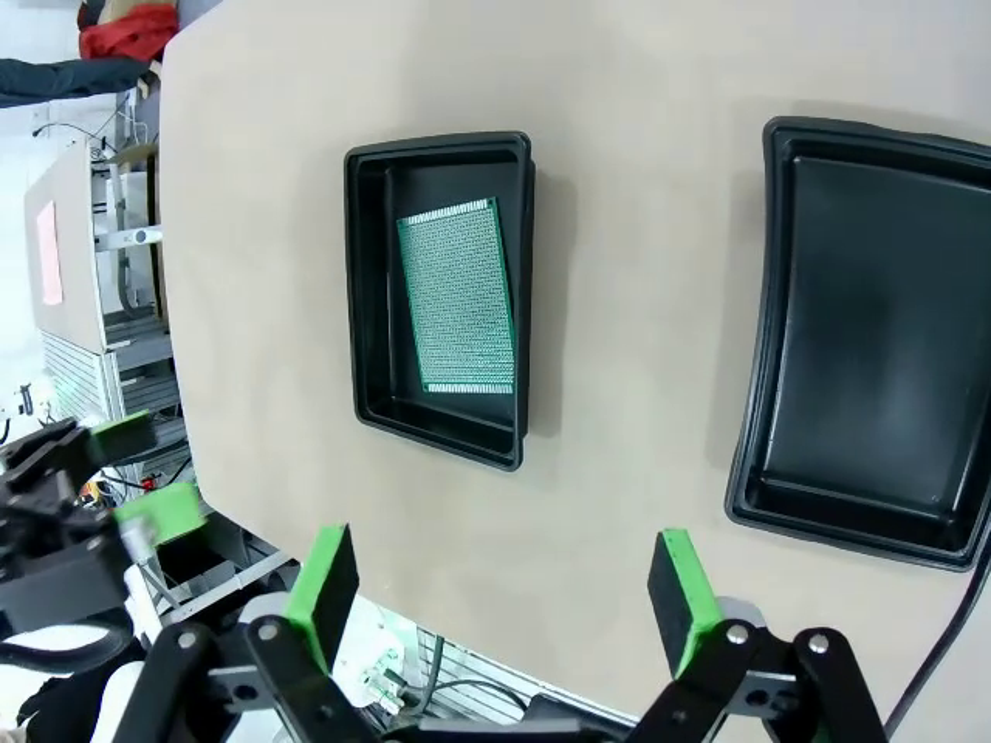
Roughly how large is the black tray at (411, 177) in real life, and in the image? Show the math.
Real size ≈ 19.0 cm
Opposite edges: (440, 136), (440, 448)
Apparent size = 448 - 136 = 312 px
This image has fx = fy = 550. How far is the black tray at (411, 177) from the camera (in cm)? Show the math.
Depth = focal length * real size / apparent size = 550 * 19.0 / 312 = 33.5 cm
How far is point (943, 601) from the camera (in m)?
0.217
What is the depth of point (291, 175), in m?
0.409
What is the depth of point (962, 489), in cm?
20.2
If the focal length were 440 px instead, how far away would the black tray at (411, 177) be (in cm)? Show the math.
Depth = focal length * real size / apparent size = 440 * 19.0 / 312 = 26.8 cm
